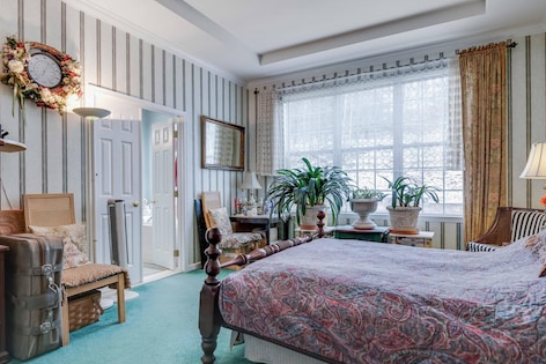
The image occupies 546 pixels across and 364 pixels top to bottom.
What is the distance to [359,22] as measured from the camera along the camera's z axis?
385 centimetres

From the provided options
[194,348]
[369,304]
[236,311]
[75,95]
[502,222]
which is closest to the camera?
[369,304]

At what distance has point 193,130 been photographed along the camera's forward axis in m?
4.34

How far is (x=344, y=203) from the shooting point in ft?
15.4

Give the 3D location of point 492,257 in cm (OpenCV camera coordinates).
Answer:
(130, 45, 199)

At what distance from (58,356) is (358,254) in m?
2.05

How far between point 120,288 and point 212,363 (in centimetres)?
113

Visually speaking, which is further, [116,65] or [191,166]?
[191,166]

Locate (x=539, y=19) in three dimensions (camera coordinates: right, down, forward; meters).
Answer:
(2.75, -1.68, 3.57)

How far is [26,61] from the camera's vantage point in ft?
8.25

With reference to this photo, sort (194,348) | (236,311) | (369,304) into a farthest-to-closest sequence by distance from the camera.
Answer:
(194,348), (236,311), (369,304)

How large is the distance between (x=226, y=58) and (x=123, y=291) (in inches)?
126

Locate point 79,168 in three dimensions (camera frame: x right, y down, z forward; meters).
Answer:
(-1.81, -0.13, 2.98)

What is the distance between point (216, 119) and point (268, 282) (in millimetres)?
3421

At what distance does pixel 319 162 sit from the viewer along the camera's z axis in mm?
4922

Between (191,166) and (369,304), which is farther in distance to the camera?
(191,166)

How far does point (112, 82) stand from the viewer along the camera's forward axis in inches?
130

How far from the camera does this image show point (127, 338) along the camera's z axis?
2.27m

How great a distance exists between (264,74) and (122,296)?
149 inches

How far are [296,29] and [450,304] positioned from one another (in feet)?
11.6

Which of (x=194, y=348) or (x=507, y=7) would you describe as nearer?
(x=194, y=348)

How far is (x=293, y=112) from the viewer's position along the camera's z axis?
16.9ft

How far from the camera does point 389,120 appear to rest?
4.48 m
